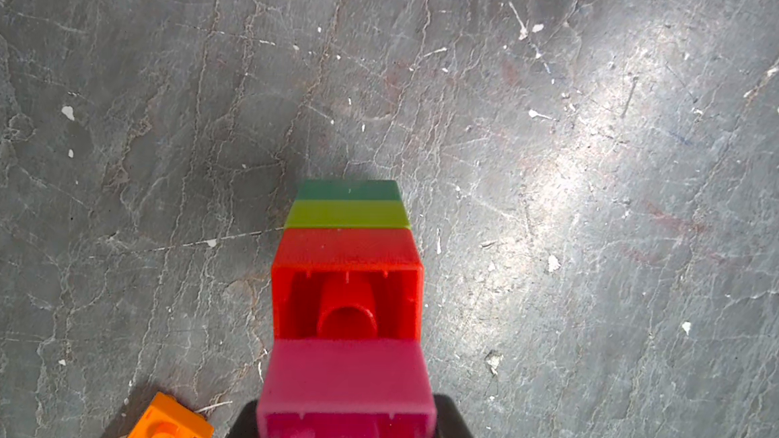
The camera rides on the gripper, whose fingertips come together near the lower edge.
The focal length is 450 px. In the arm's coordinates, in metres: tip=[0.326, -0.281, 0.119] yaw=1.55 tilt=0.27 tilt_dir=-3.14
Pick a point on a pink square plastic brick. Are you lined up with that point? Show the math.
Pink square plastic brick: pixel (346, 401)
Where the gripper would land: (347, 431)
Error right in the image: about 0.000 m
Error up in the image: about 0.018 m
Image right, in the arm's axes = (cos(yaw), sin(yaw)) = (cos(1.55), sin(1.55)) = (0.021, 1.000)
Image up, in the arm's axes = (-sin(yaw), cos(yaw)) = (-1.000, 0.021)
Move = error right * image right + error up * image up = 0.000 * (0.021, 1.000) + 0.018 * (-1.000, 0.021) = (-0.018, 0.000) m
Target = tip + move = (0.326, -0.281) + (-0.018, 0.000) = (0.308, -0.281) m
Distance to move = sqrt((-0.018)^2 + 0.000^2) = 0.018 m
Lined up (within 0.02 m)? 0.018 < 0.02, so yes
